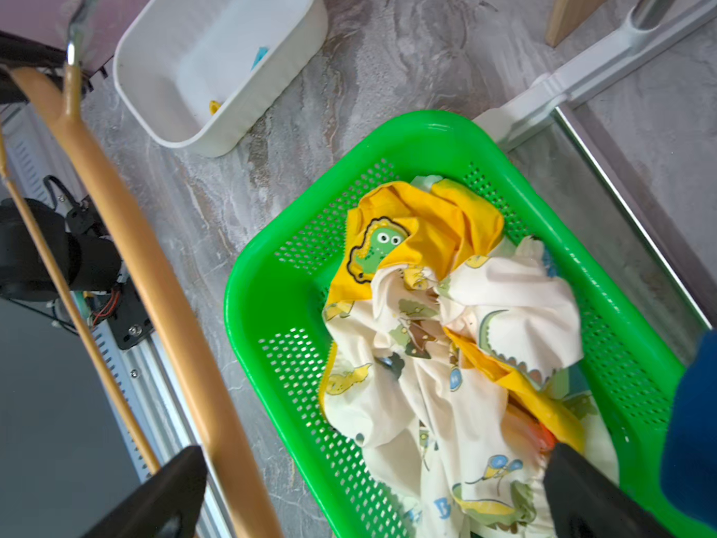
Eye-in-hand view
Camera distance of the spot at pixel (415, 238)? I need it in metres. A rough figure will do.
0.29 metres

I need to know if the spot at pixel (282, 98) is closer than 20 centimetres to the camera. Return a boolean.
false

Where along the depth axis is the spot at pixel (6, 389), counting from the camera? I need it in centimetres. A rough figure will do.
51 centimetres

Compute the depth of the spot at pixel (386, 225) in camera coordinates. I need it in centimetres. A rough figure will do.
29 centimetres

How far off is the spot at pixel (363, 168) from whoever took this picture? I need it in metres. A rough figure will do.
0.30 metres

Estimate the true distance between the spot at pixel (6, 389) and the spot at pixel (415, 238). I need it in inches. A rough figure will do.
24 inches

